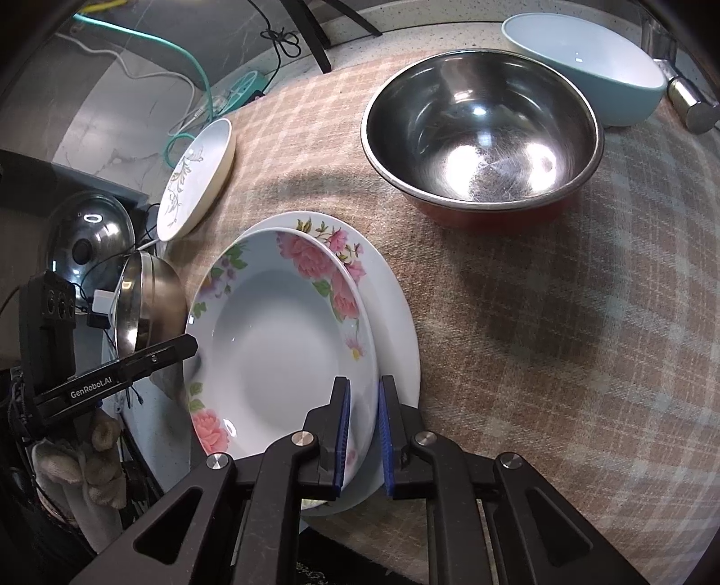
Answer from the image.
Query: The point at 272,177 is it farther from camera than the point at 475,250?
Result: Yes.
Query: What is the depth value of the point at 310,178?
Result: Close to 19.7 cm.
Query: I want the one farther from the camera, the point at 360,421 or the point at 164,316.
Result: The point at 164,316 is further.
